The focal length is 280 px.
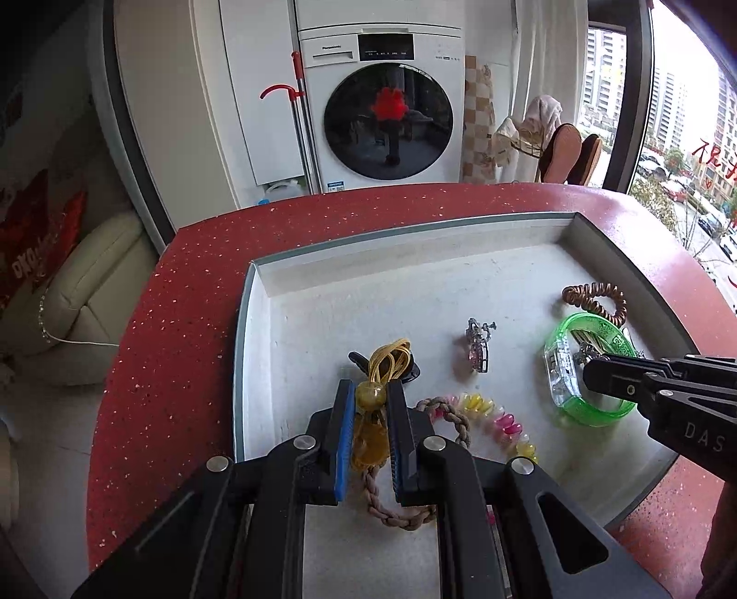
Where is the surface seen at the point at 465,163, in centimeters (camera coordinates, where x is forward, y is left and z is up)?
(111.3, -42.9, 69.2)

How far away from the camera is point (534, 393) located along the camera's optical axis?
13.8cm

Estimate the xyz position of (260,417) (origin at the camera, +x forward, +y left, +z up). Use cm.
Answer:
(13.1, 5.6, -5.2)

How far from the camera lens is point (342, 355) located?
0.548 feet

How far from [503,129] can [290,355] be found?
100.6cm

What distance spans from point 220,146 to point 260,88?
0.342 meters

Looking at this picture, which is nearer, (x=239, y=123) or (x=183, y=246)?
(x=183, y=246)

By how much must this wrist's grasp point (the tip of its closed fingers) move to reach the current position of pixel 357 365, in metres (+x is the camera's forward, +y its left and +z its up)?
(0.022, 0.007, 0.008)

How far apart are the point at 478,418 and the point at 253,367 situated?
0.394ft

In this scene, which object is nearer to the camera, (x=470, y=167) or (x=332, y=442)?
(x=332, y=442)

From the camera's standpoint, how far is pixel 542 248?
0.732 ft

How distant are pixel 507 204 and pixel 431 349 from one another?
226 millimetres

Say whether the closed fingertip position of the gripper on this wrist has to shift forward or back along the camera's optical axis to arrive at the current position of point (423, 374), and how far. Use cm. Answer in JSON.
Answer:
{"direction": "forward", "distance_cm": 2.4}

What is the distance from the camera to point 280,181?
1043 millimetres

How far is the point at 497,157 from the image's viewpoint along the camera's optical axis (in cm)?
85.6

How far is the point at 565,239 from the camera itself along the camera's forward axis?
226 millimetres

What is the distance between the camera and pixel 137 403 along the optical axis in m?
0.152

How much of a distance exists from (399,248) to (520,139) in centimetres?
91.0

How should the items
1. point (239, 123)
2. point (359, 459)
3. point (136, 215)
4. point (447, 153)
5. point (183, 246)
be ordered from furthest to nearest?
point (447, 153), point (239, 123), point (136, 215), point (183, 246), point (359, 459)

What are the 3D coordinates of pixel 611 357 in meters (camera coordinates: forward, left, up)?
(0.125, -0.145, -0.025)

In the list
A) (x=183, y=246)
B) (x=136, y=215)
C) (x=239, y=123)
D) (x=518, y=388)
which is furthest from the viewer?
(x=239, y=123)

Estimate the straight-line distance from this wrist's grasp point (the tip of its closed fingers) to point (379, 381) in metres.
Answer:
0.007

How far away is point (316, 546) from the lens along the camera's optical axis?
0.320 feet

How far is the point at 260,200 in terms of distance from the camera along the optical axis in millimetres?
975

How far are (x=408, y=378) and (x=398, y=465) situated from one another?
0.077 metres

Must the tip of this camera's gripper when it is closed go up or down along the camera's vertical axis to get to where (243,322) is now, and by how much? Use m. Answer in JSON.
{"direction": "up", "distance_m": 0.031}

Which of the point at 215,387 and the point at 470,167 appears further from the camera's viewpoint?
the point at 470,167
